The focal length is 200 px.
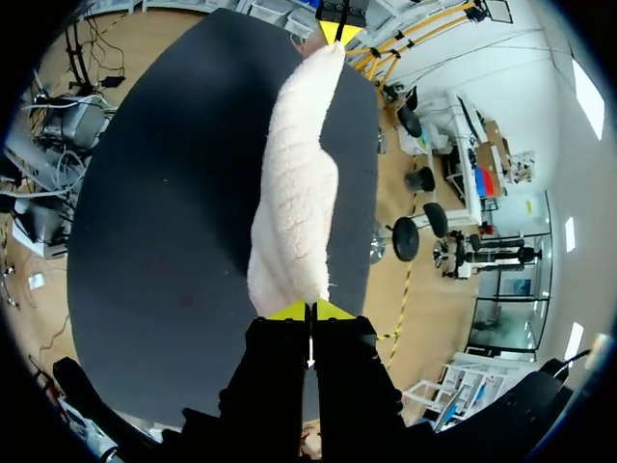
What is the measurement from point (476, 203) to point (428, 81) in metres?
1.373

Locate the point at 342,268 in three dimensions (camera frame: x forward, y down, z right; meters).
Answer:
(0.461, 0.089, 0.068)

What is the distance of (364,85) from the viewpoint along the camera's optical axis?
576 millimetres

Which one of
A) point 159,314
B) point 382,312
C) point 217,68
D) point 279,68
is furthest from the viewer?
point 382,312

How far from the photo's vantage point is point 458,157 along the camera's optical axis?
2076 mm

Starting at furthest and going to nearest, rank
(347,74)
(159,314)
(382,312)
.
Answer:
(382,312)
(347,74)
(159,314)

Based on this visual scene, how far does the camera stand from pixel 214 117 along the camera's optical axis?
1.095ft

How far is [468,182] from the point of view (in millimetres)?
1233

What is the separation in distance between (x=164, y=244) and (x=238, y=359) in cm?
25.5

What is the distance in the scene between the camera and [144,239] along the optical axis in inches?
10.15

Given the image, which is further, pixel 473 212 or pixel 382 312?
pixel 382 312

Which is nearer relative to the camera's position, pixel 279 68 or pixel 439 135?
pixel 279 68

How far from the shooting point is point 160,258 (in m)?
0.272

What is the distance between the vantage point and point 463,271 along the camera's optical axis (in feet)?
6.465

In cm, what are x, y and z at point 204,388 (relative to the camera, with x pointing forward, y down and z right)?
(27.0, 31.7, -21.7)

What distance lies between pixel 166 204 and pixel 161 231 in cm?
4.8

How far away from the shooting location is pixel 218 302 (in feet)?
1.042

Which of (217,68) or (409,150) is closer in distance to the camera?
(217,68)

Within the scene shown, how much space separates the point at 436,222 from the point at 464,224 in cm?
60.5

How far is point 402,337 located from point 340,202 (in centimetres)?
183.1

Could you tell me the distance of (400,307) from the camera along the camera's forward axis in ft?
5.451

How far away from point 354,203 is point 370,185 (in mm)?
84

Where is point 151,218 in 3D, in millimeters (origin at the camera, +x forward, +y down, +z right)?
(268, -20, -278)
